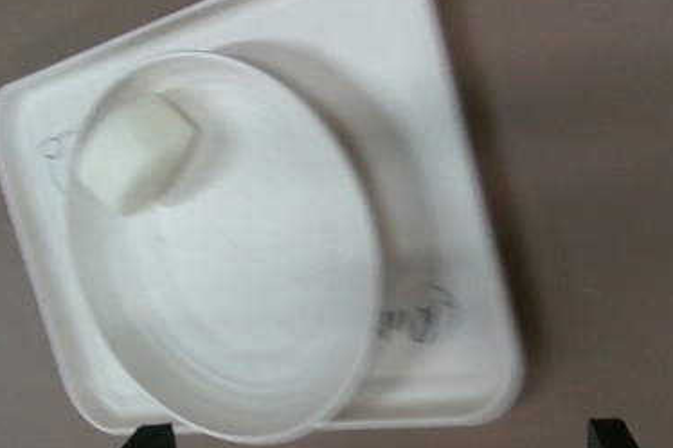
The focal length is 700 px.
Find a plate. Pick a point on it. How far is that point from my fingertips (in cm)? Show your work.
Where the fingertips would meet: pixel (383, 432), depth ≈ 16.4 cm
Plate: pixel (234, 292), depth ≈ 37.7 cm
Ahead = object depth - fingertip depth = 37.7 - 16.4 = 21.3 cm
Right of the fingertips ≈ -9.4 cm
Down from the fingertips ≈ 0.2 cm
Straight-line distance = √(ahead² + right² + down²) = √(21.3² + (-9.4)² + 0.2²) = 23.3 cm
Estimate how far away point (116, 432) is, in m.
0.440
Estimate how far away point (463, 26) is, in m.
0.295
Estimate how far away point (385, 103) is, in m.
0.315
